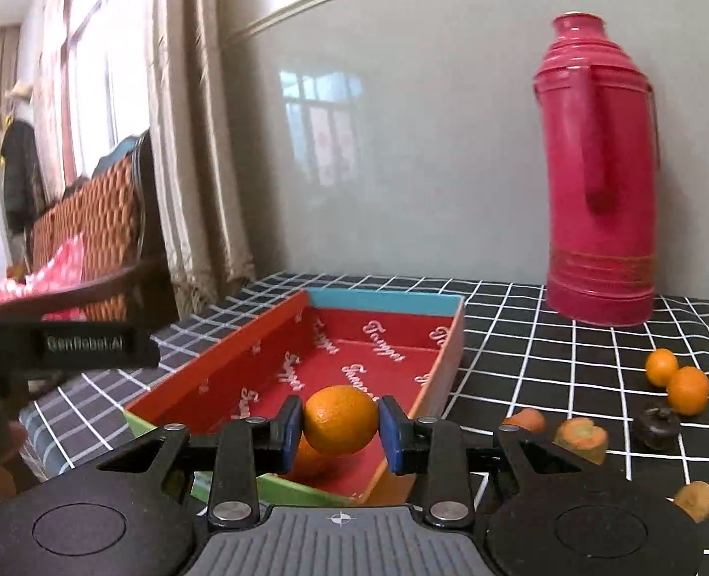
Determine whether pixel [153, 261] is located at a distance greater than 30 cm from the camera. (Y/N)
Y
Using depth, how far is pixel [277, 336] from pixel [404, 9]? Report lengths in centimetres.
54.2 cm
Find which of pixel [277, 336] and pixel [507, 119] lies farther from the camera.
pixel [507, 119]
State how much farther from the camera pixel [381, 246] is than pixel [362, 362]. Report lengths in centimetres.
29.5 cm
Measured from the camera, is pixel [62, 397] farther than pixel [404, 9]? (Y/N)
N
